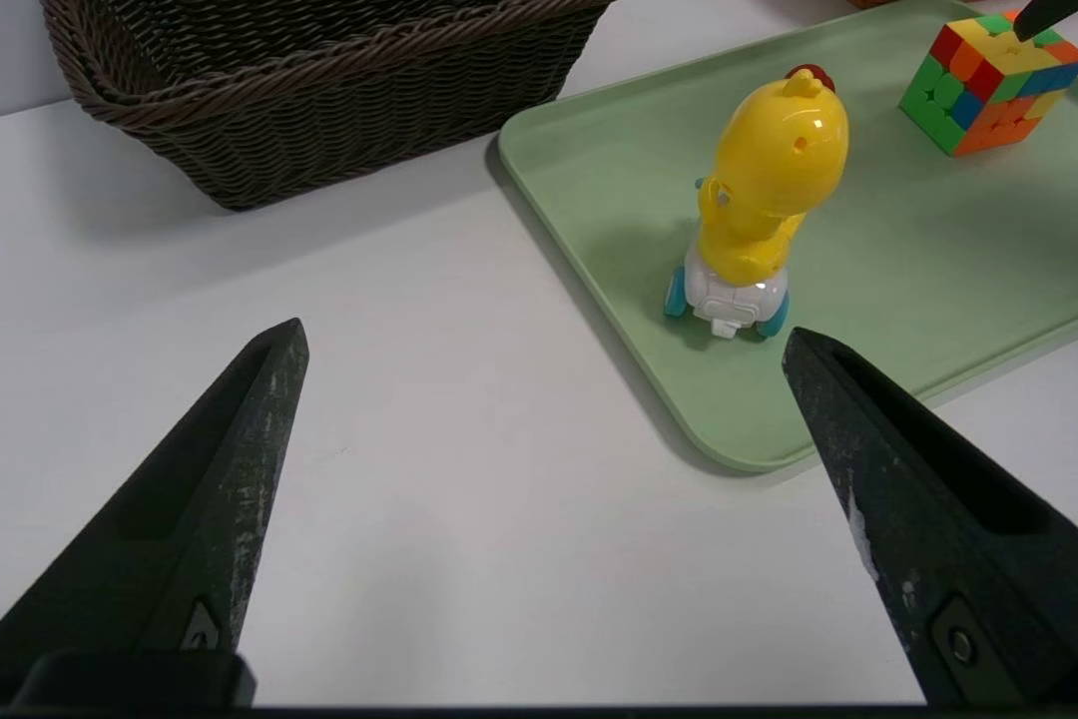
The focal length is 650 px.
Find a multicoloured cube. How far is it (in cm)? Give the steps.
Position in the image: (989, 83)
Opposite edges: (934, 43), (1040, 121)
Size in pixels = √((1040 − 934)² + (121 − 43)²) = 132 px
Real size ≈ 7.9 cm
Distance from the camera = focal length × real size ÷ size in pixels = 650 × 7.9 ÷ 132 = 38.9 cm
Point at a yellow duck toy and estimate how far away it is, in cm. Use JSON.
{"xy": [786, 138], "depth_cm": 24.2}
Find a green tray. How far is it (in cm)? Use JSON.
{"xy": [962, 253], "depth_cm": 35.2}
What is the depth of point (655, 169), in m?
0.391
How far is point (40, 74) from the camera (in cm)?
42.6
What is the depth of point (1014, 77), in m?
0.351
